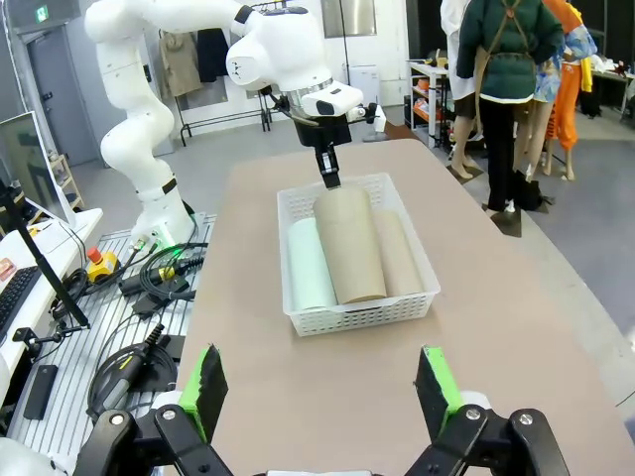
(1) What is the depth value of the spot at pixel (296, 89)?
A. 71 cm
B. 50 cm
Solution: B. 50 cm
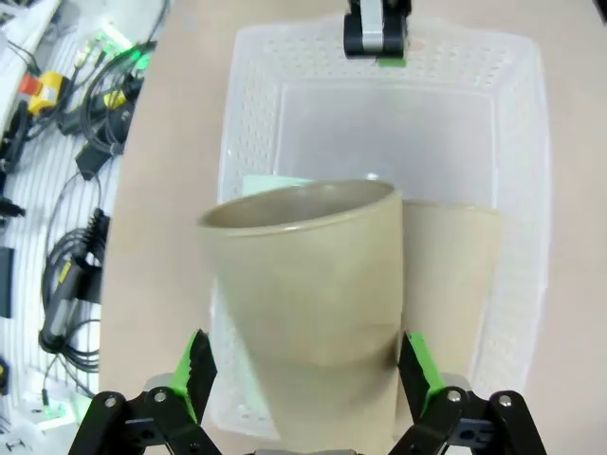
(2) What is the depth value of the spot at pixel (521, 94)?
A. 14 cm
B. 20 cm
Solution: B. 20 cm
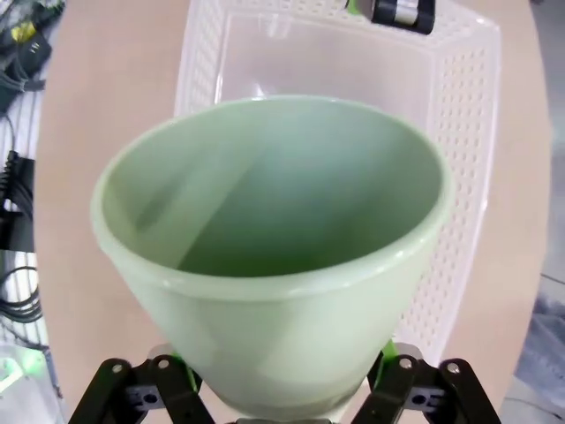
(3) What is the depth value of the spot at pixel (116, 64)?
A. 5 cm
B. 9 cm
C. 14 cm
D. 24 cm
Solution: D. 24 cm
